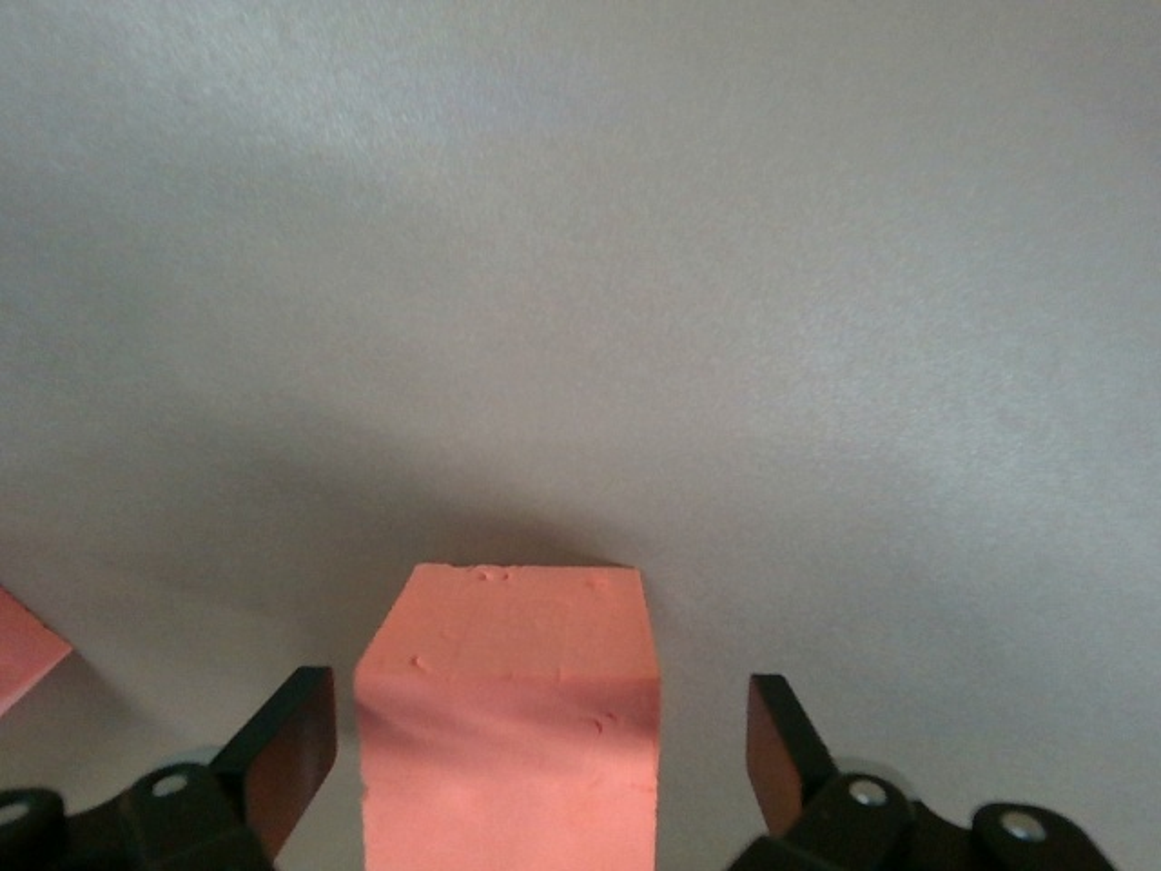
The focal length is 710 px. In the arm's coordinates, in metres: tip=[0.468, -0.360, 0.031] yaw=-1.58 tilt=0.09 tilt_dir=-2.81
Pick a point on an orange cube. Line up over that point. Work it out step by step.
Orange cube: at (508, 717)
Where the gripper would land: (542, 709)
Offset right in the image: about -0.005 m
Offset up in the image: about 0.012 m
Image right, in the arm's axes = (cos(yaw), sin(yaw)) = (cos(-1.58), sin(-1.58)) = (-0.009, -1.000)
Image up, in the arm's axes = (-sin(yaw), cos(yaw)) = (1.000, -0.009)
Move = offset right * image right + offset up * image up = -0.005 * (-0.009, -1.000) + 0.012 * (1.000, -0.009) = (0.012, 0.005) m
Goal = tip + move = (0.468, -0.360) + (0.012, 0.005) = (0.480, -0.355) m
Distance to move = sqrt(0.012^2 + 0.005^2) = 0.013 m
Already lined up (within 0.02 m)? 0.013 < 0.02, so yes
